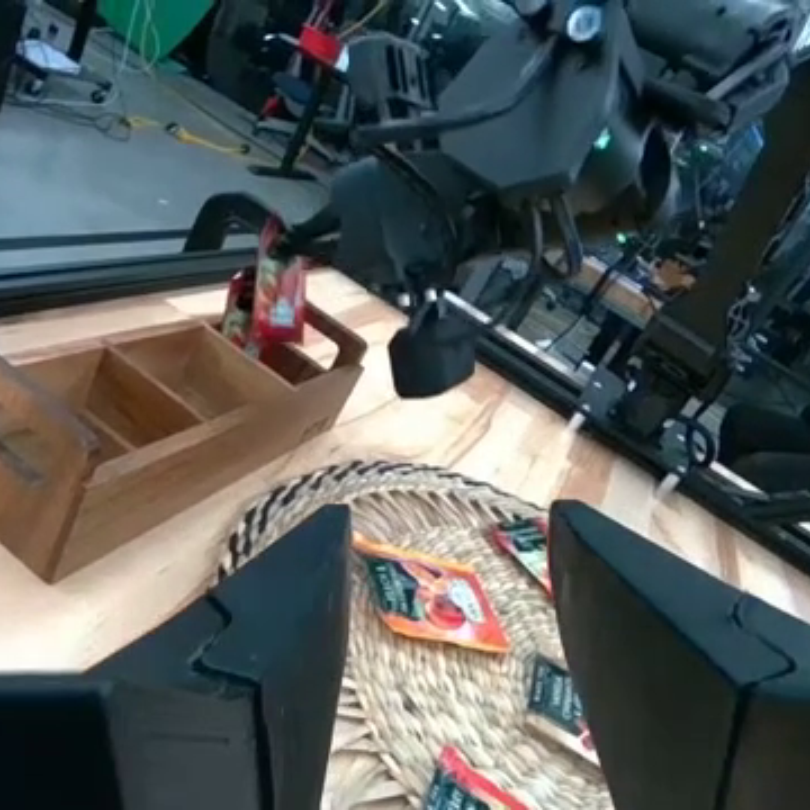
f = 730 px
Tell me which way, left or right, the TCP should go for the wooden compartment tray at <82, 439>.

Left.

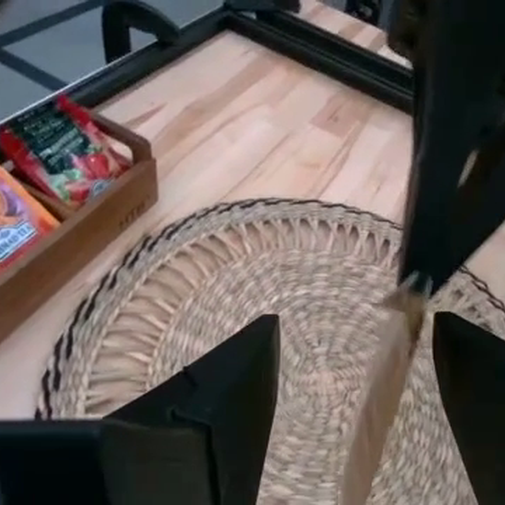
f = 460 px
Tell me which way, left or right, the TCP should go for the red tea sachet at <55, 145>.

Left.

